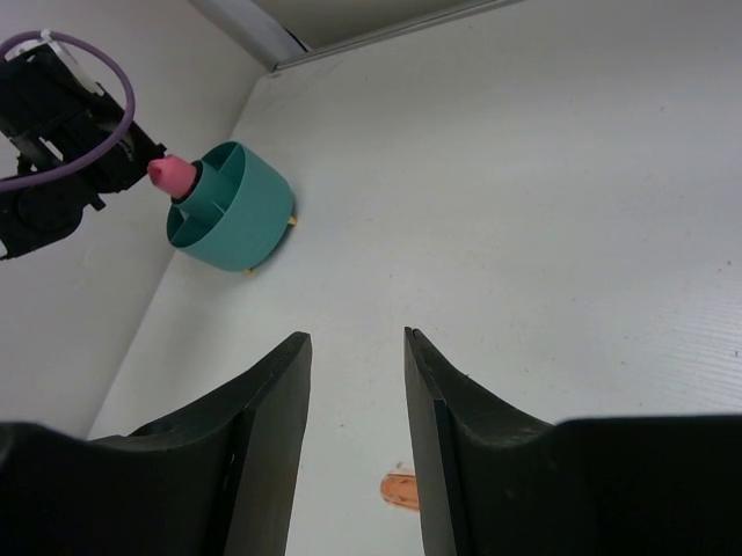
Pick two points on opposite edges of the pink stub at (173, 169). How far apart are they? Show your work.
Physical size ≈ 4.1 cm
Opposite edges: (161, 189), (181, 158)
Size in the image = sqrt((181 - 161)^2 + (189 - 158)^2) = 37 px
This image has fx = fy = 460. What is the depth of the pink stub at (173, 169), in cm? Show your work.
Distance from the camera = focal length * physical size / size in the image = 460 * 4.1 / 37 = 51.0 cm
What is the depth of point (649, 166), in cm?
33.8
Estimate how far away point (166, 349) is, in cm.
64.3
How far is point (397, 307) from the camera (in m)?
0.428
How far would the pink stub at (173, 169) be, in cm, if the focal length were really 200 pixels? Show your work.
Distance from the camera = focal length * physical size / size in the image = 200 * 4.1 / 37 = 22.2 cm
